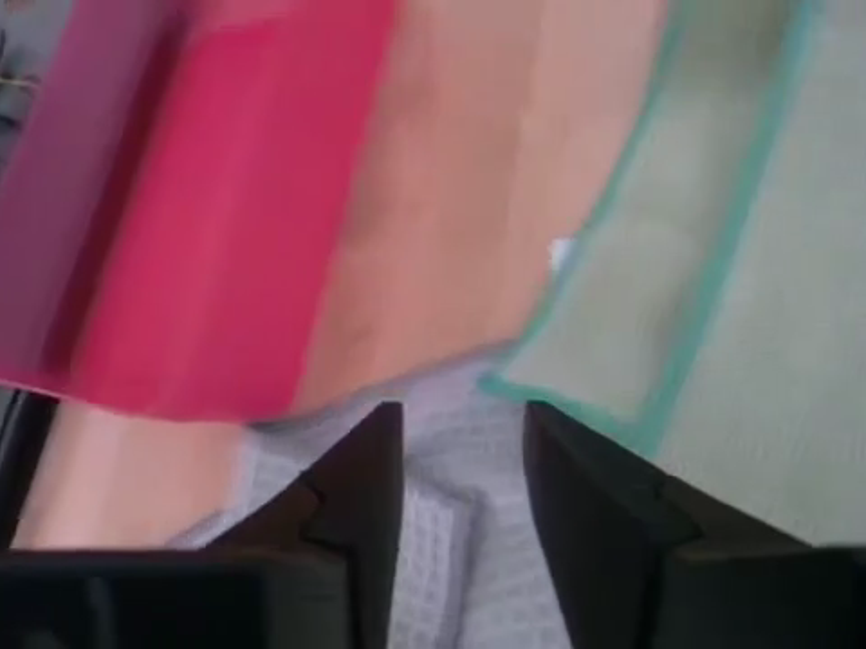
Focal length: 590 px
**Question:** What is the projected distance from the fingertips to the light grey towel at [444, 514] along the approach direction in centimetres? Leave out the unit.
**Answer:** 6.6

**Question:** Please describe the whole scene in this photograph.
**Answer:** The dark jaws of a gripper are visible at the bottom of a rather blurry view of a light brown surface. A bright pink object with a purplish side is at the upper left, and pale cloth with teal-green edging is at the right. Light grey fabric lies on the surface near the gripper.

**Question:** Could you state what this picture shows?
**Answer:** The picture shows a dark gripper above light grey fabric, with a pale cloth edged in teal-green and a bright pink object nearby on a light brown surface.

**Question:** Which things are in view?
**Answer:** A pink object, pale cloth with teal-green edging, light grey fabric, a light brown surface and a dark gripper are in view.

